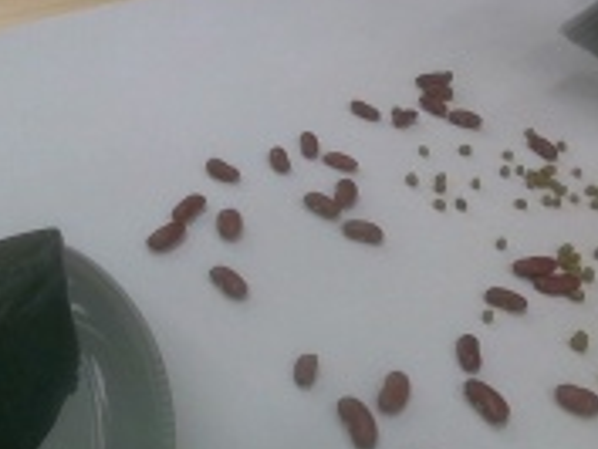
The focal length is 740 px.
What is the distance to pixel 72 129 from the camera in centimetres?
31.8

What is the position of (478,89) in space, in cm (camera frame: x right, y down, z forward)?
(9.5, -7.1, 38.3)

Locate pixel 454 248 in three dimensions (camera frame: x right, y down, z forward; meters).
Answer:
(0.060, 0.009, 0.282)

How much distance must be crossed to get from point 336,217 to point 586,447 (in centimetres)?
12.3

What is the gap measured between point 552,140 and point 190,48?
189 mm

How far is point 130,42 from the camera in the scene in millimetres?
382

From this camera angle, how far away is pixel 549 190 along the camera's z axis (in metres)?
0.318

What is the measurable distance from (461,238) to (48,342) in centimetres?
22.2

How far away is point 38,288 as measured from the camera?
8.4 cm

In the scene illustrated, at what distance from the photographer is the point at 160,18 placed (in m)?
0.406

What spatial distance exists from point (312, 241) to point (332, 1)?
0.225m

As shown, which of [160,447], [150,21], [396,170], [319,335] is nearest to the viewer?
[160,447]

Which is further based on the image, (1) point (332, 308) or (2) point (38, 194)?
(2) point (38, 194)

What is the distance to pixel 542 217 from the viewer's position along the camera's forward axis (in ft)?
0.991

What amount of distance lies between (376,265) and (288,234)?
35 millimetres

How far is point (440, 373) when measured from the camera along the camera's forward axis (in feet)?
0.768

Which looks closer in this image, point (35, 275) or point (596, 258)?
point (35, 275)

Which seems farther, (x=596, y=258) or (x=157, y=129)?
(x=157, y=129)

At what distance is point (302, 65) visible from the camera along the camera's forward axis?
0.383 metres

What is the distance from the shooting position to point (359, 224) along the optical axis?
27.9cm

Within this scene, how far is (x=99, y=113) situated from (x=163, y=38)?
0.079m

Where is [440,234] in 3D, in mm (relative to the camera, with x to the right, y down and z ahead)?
(56, 4, 287)

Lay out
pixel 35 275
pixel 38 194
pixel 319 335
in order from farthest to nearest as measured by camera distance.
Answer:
pixel 38 194 → pixel 319 335 → pixel 35 275
